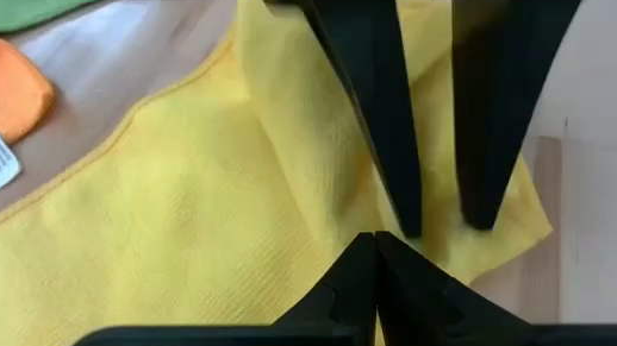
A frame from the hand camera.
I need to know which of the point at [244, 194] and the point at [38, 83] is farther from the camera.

The point at [38, 83].

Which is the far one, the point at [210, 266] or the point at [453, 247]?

The point at [210, 266].

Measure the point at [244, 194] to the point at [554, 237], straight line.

Approx. 11.0 cm.

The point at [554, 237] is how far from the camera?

Approx. 12.2 cm.

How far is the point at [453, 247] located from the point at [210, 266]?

Approx. 8.2 cm.

